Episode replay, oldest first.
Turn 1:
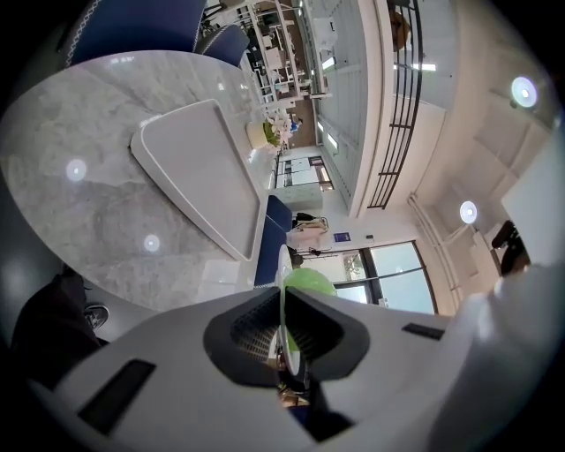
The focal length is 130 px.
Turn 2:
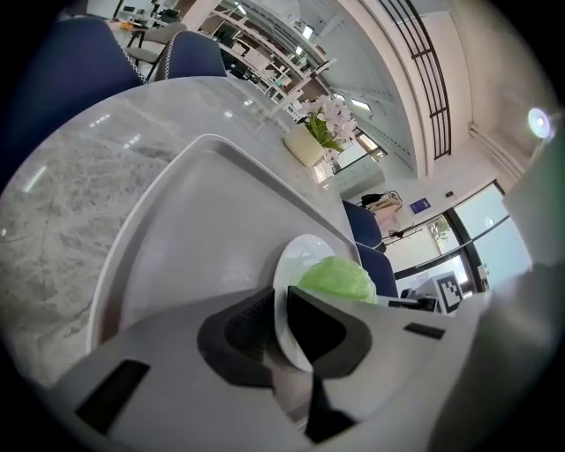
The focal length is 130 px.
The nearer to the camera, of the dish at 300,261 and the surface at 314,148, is the dish at 300,261.
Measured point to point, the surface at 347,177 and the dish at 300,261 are 4.24 m apart.
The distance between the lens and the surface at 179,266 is 0.07 m.
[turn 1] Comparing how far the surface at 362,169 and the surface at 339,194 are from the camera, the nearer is the surface at 362,169.
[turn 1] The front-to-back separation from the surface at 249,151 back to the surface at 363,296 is 2.23 m.
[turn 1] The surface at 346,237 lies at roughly 3.58 m from the camera.
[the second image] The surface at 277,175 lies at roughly 0.24 m from the camera.
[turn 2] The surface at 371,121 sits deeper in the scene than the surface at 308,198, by 3.25 m.
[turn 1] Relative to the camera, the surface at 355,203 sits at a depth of 3.51 m.
